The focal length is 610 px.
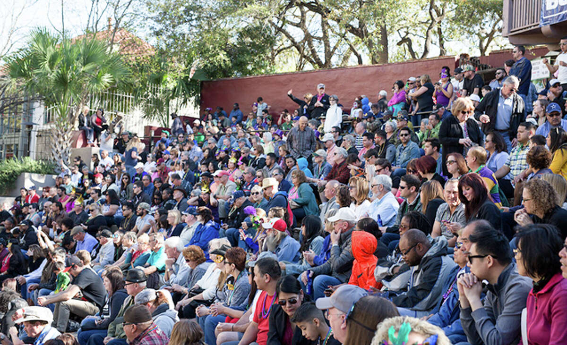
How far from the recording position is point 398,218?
7.48 meters

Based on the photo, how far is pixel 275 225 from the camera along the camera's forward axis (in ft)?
25.7

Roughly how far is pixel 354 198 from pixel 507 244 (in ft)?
14.0

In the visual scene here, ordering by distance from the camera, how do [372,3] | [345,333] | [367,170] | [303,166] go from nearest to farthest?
[345,333]
[367,170]
[303,166]
[372,3]

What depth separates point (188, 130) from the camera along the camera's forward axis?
21.0m

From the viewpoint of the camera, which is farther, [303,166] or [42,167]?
[42,167]

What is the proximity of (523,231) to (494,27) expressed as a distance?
23644 mm

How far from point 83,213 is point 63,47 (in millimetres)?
6406

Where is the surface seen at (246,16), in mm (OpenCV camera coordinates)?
(-1492, -6290, 24422)

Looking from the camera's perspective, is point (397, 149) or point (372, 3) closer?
point (397, 149)

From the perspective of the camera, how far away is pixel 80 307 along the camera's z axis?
8.66 meters

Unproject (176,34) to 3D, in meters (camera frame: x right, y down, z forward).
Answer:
(-4.40, -5.67, 24.86)

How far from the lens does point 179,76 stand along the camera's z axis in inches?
952

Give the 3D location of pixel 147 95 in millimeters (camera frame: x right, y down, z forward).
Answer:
(-5348, -3032, 23906)

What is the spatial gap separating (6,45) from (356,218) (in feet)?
67.4

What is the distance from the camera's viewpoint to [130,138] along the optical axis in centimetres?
2069

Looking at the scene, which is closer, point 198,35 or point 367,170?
point 367,170

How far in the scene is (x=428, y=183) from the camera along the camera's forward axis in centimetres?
696

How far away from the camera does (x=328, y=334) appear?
4.71 meters

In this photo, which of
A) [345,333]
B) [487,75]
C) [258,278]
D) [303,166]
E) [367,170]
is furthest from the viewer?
[487,75]

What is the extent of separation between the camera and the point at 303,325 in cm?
488

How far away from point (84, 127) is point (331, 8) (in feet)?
35.2

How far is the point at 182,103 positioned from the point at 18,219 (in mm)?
9508
